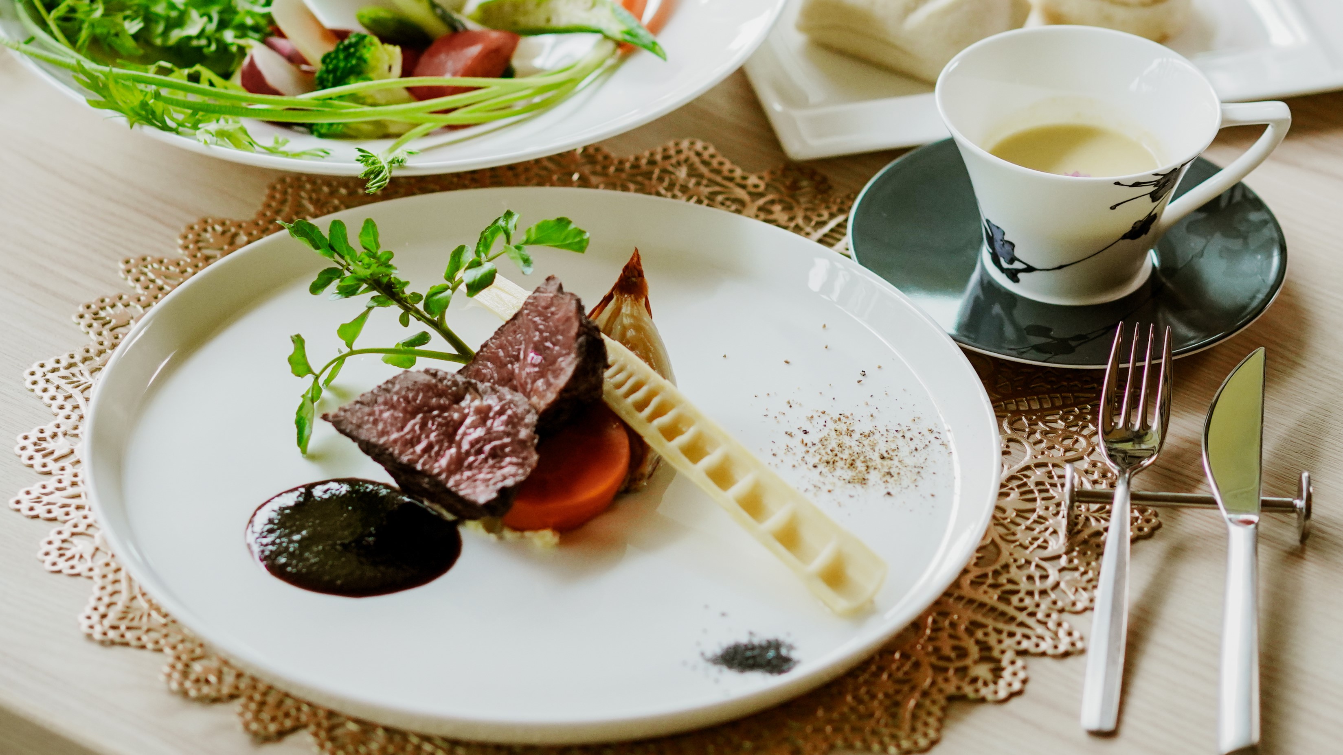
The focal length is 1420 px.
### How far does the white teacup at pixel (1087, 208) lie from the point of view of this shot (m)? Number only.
0.479

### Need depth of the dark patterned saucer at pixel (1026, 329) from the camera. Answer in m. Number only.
0.500

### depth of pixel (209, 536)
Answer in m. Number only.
0.428

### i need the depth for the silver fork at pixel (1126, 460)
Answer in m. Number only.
0.450

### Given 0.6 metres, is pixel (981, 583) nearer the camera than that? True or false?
True.

